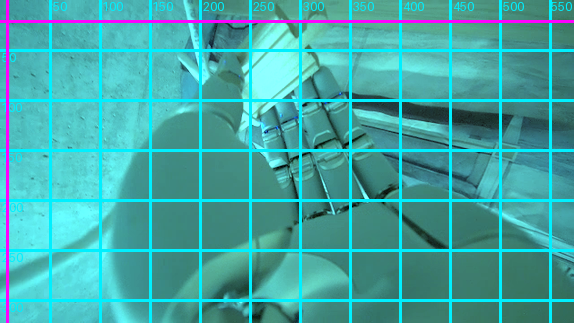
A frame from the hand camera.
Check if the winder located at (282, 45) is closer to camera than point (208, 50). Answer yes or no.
yes
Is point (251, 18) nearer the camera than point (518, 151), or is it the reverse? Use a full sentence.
Comparing how far point (251, 18) and point (518, 151) are from the camera, the nearer is point (518, 151).
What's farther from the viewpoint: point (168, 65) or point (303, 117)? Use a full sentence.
Measured from the camera, the farther of point (168, 65) and point (303, 117) is point (168, 65).
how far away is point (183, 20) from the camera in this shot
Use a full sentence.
The camera is separated from point (183, 20) by 75cm.
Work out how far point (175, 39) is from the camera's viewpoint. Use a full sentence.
By my estimate, point (175, 39) is 75cm from the camera.
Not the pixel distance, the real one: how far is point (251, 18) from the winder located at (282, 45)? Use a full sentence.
Measured point to point, point (251, 18) and the winder located at (282, 45) are 72cm apart.
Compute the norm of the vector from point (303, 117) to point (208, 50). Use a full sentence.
Going straight from point (303, 117) to point (208, 50) covers 83cm.
